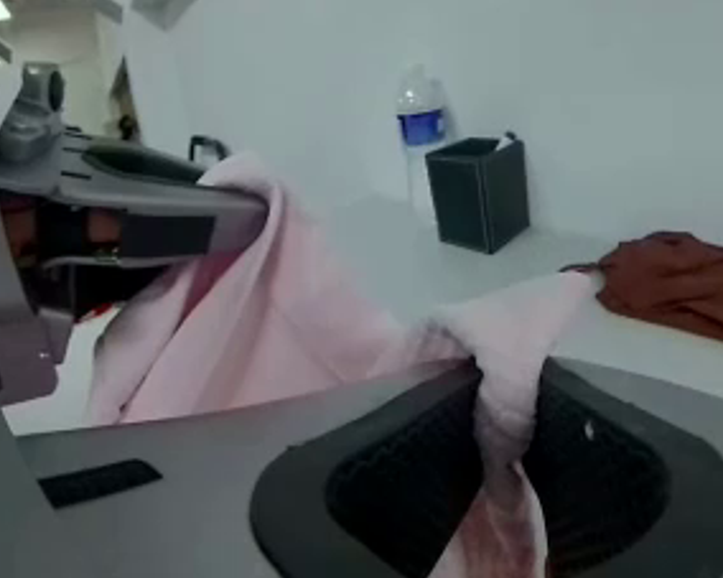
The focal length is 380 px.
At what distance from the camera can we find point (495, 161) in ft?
1.261

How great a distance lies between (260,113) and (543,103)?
2.575 ft

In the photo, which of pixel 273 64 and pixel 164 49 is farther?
pixel 164 49

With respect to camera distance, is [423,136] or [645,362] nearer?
[645,362]

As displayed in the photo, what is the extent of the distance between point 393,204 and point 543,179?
0.274m

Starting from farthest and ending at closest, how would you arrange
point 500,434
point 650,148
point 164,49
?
point 164,49 → point 650,148 → point 500,434

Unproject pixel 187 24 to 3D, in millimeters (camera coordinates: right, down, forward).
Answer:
(-695, -873, 1205)

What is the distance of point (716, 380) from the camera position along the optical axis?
0.191m

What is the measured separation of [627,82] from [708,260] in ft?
0.631

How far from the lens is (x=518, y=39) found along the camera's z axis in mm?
334

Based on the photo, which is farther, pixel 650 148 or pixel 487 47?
pixel 487 47

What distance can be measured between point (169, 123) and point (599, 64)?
1878 mm

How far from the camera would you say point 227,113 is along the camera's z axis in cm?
114.9

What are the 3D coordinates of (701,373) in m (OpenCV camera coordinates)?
(0.217, 0.074, 0.201)

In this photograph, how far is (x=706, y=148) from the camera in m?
0.237

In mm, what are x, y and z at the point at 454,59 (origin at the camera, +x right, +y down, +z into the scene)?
(103, -283, 415)

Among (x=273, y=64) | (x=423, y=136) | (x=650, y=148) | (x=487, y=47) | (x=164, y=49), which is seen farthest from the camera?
(x=164, y=49)

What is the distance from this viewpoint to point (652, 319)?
0.832 ft

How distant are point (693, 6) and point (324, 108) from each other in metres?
0.636

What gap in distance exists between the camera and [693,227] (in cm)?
28.6

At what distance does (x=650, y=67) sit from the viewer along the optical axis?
240 millimetres

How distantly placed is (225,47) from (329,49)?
558mm

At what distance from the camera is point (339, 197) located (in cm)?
80.1
